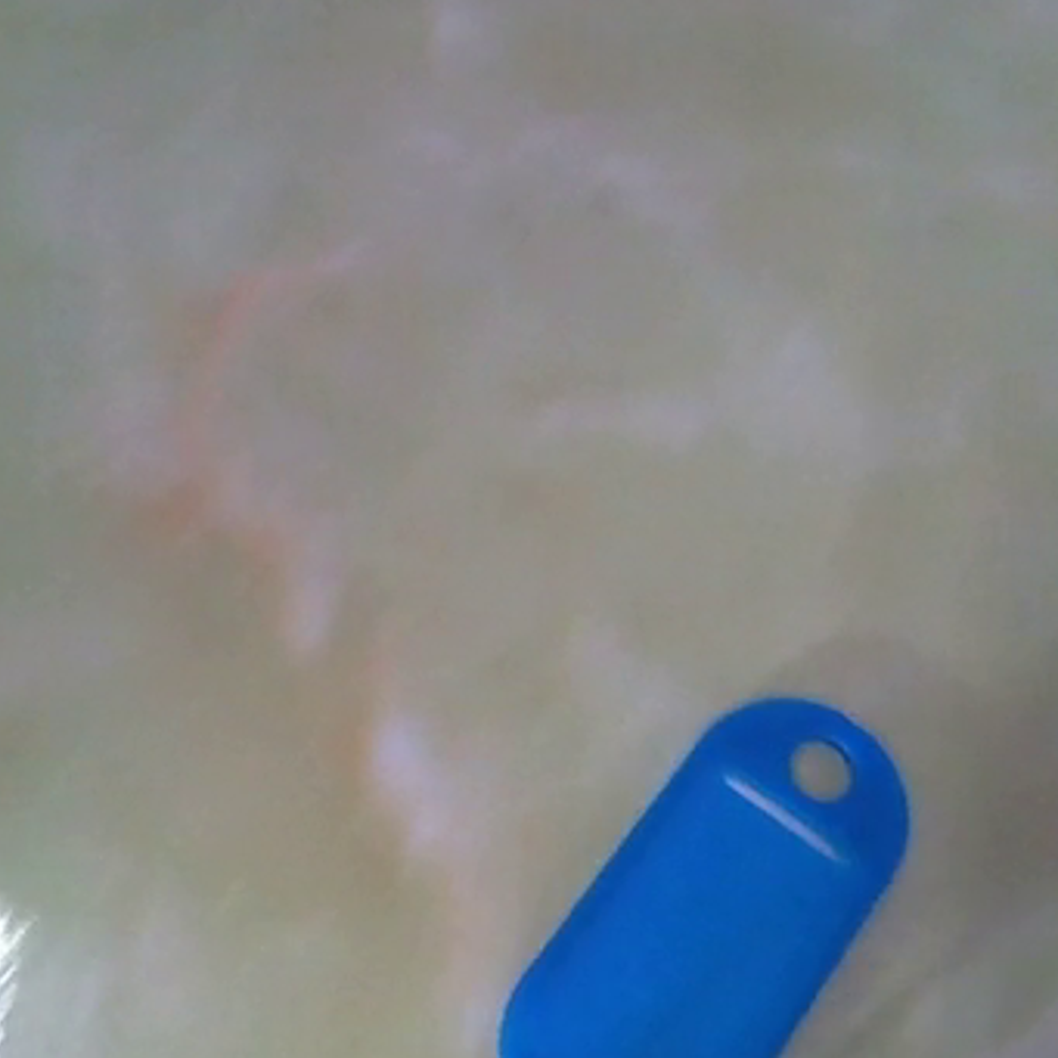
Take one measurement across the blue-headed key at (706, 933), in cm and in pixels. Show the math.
Physical size ≈ 2.2 cm
Edges: (602, 866), (811, 1000)
Apparent size = √((811 - 602)² + (1000 - 866)²) = 248 px
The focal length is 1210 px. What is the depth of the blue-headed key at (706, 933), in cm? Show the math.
Distance = focal length × physical size / apparent size = 1210 × 2.2 / 248 = 10.7 cm
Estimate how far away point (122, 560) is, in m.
0.12
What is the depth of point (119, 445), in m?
0.12
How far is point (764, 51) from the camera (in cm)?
13.8
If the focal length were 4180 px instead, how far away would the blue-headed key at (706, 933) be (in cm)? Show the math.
Distance = focal length × physical size / apparent size = 4180 × 2.2 / 248 = 37.1 cm
